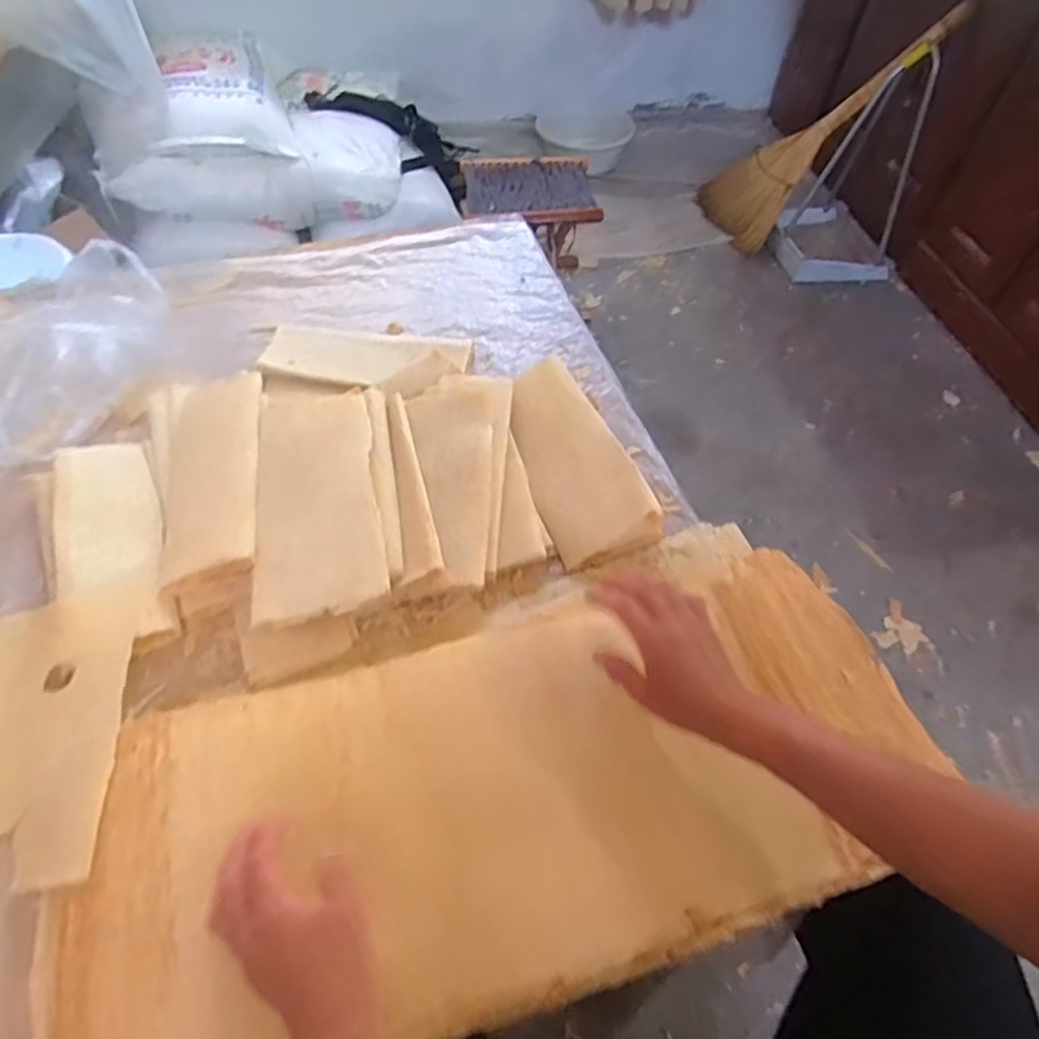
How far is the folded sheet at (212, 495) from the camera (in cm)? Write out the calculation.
Endpoints: (213, 381), (205, 573)
True size ≈ 22.1 cm
Size in the image = √((213 - 205)² + (573 - 381)²) = 192 px
Focal length ≈ 660 px
Depth = focal length · true size / size in the image = 660 · 22.1 / 192 = 76.0 cm
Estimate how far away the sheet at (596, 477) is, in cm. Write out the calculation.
Endpoints: (533, 366), (623, 553)
True size ≈ 24.3 cm
Size in the image = √((623 - 533)² + (553 - 366)²) = 208 px
Depth = focal length · true size / size in the image = 660 · 24.3 / 208 = 77.1 cm
